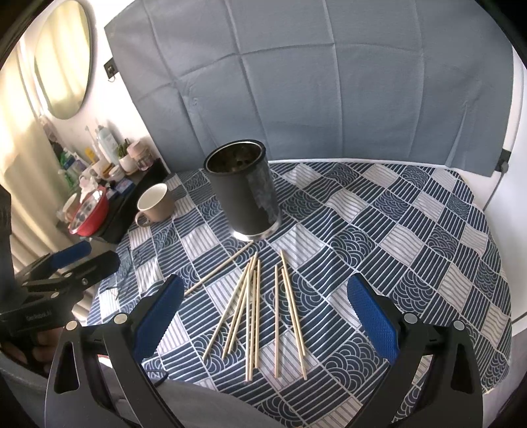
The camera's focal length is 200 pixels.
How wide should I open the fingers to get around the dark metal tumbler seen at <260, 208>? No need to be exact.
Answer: Probably around 4 inches.
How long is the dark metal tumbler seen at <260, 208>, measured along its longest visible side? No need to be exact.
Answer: Estimated 8 inches.
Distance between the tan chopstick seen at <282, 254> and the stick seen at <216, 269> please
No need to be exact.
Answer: approx 5 inches
